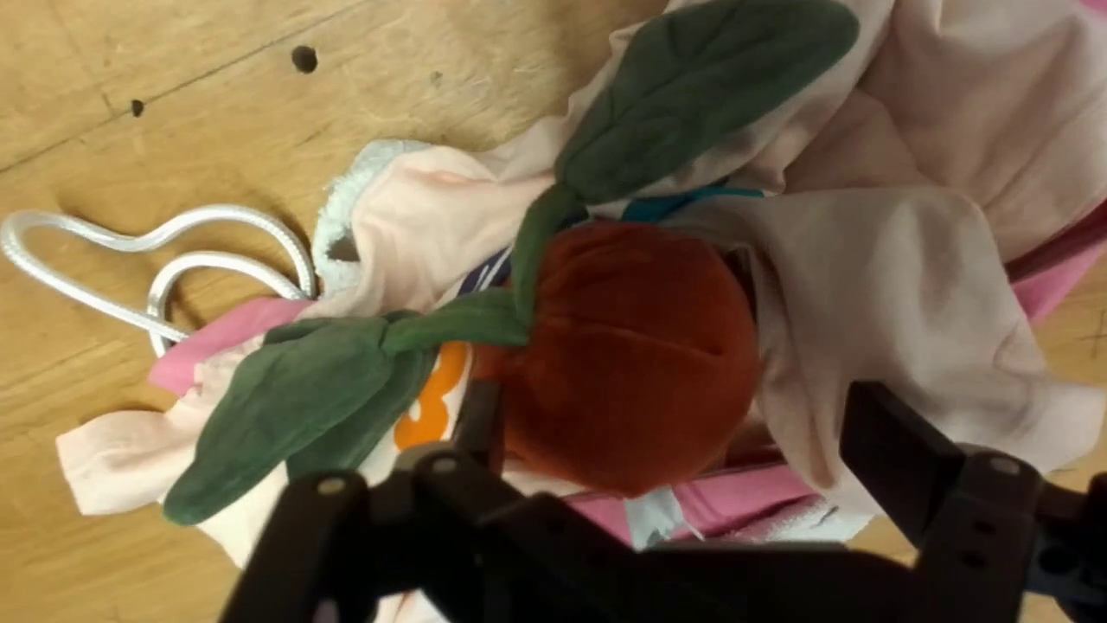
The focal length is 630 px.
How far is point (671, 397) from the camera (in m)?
0.149
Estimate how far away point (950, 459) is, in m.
0.124
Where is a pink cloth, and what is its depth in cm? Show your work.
Pixel: (266, 312)
Edge pixels: (157, 385), (283, 299)
Apparent size = √((283 - 157)² + (385 - 299)²) = 153 px
True size ≈ 6.5 cm
Depth = focal length · true size / apparent size = 630 · 6.5 / 153 = 26.8 cm
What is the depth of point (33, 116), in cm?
24.7
